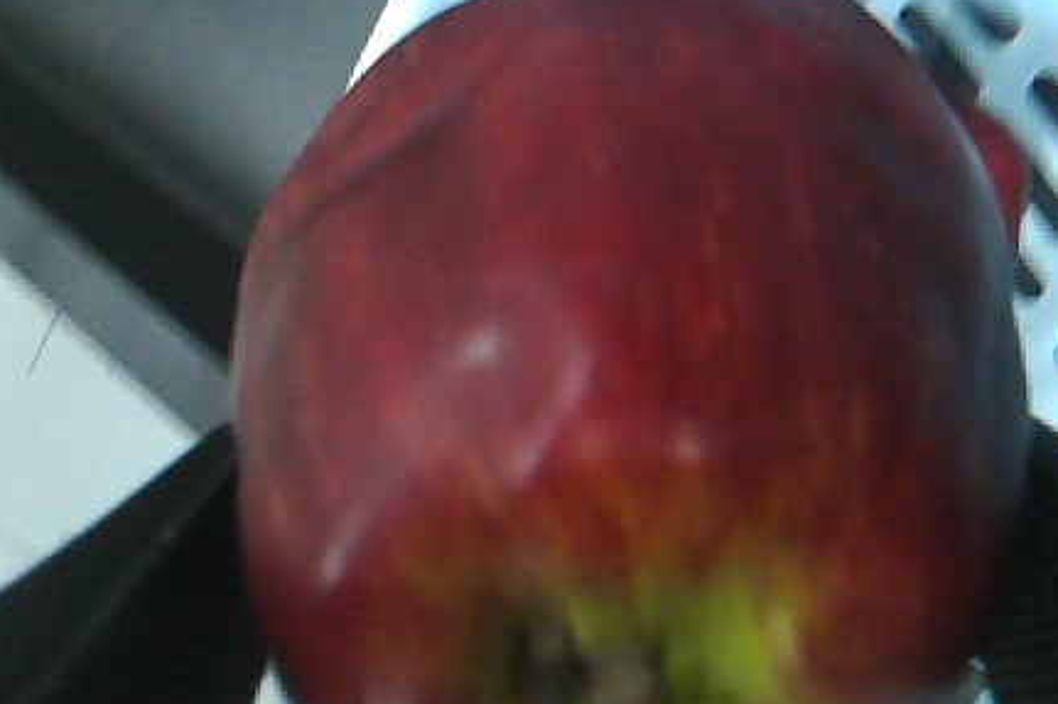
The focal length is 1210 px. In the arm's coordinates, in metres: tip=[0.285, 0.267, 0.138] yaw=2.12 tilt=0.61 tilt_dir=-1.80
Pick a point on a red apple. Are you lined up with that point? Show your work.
Red apple: at (622, 393)
Going straight down, the gripper lands at: (623, 502)
Offset right in the picture ≈ 0.017 m
Offset up in the picture ≈ 0.016 m
Picture right, in the arm's axes = (cos(yaw), sin(yaw)) = (cos(2.12), sin(2.12)) = (-0.522, 0.853)
Picture up, in the arm's axes = (-sin(yaw), cos(yaw)) = (-0.853, -0.522)
Move = offset right × picture right + offset up × picture up = 0.017 × (-0.522, 0.853) + 0.016 × (-0.853, -0.522) = (-0.023, 0.006) m
Target = tip + move = (0.285, 0.267) + (-0.023, 0.006) = (0.262, 0.273) m
Distance to move = √((-0.023)² + 0.006²) = 0.024 m
Lined up (within 0.02 m)? 0.024 ≥ 0.02, so no
